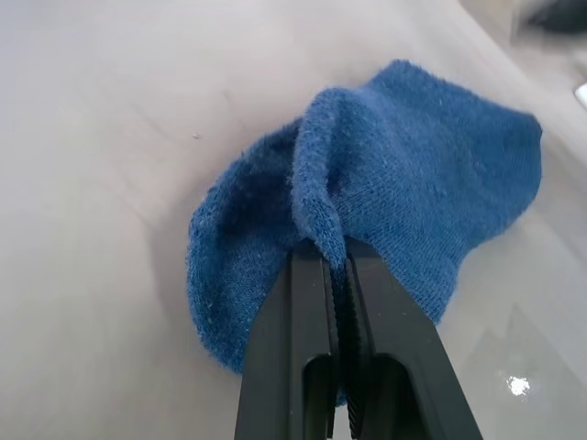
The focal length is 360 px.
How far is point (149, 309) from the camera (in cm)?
9.1
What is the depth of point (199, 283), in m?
0.097
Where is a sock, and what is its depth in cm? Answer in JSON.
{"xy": [367, 212], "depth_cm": 10.5}
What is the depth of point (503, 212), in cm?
15.8
